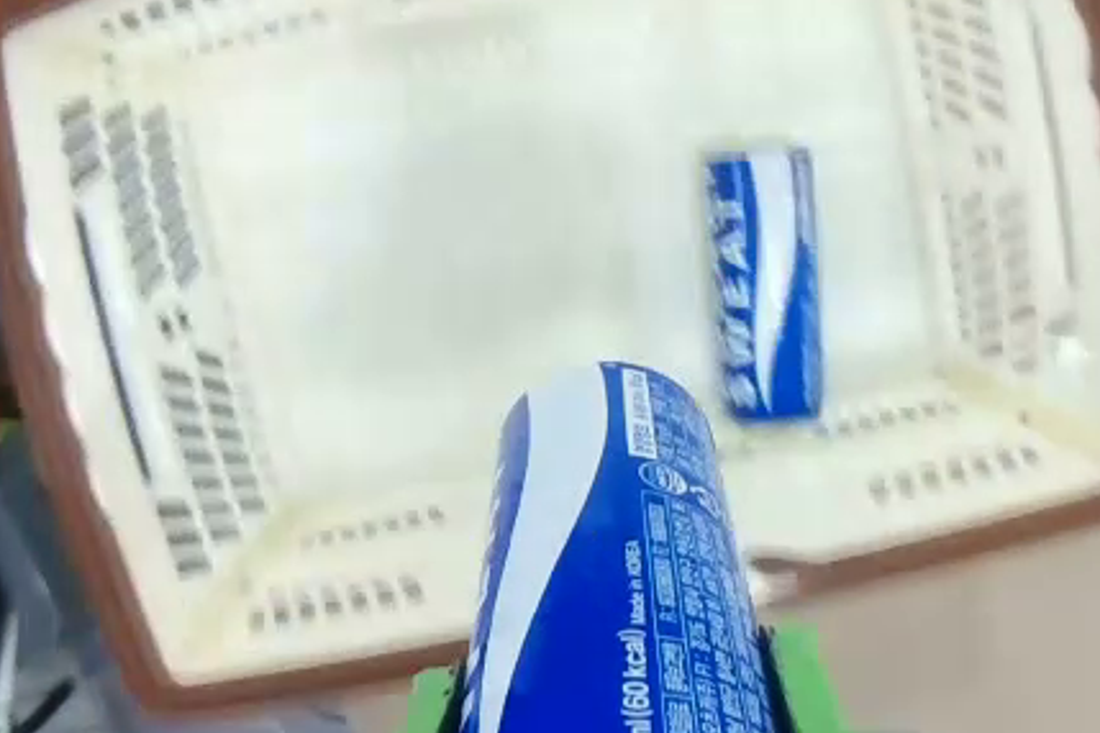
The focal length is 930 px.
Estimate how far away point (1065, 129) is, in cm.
29.8
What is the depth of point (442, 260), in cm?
46.1
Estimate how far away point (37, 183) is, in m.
0.255
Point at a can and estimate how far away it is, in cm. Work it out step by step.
Location: (760, 190)
Opposite edges: (758, 150), (772, 419)
Size in pixels = √((772 - 758)² + (419 - 150)²) = 269 px
True size ≈ 13.5 cm
Depth = focal length × true size / size in pixels = 930 × 13.5 / 269 = 46.7 cm
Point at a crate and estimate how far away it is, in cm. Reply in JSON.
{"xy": [339, 152], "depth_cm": 44.4}
